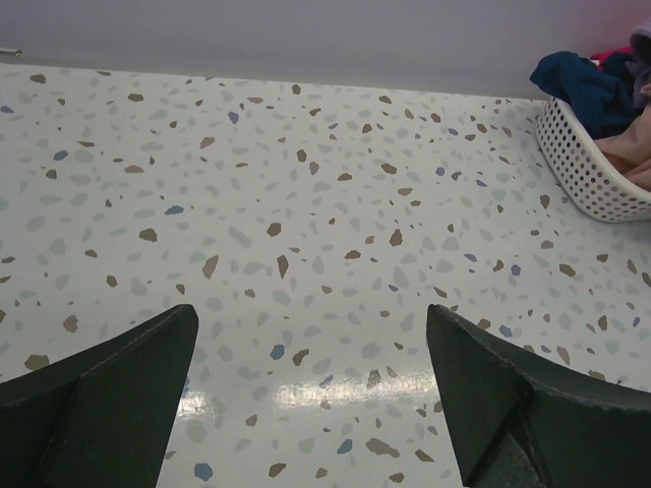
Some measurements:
1. Tell me whether the surface at (471, 468) is closer to the camera than the surface at (126, 99). Answer yes or no.
yes
2. Tell me whether the surface at (87, 25) is closer to the camera than the surface at (153, 448). Answer yes or no.
no
3. Tell me whether the surface at (322, 393) is closer to the camera than the surface at (409, 244). Answer yes or no.
yes
4. Please determine how far apart the surface at (87, 25) and the surface at (591, 250) are. No need to be exact. Tell me briefly.
Estimated: 0.70 meters.
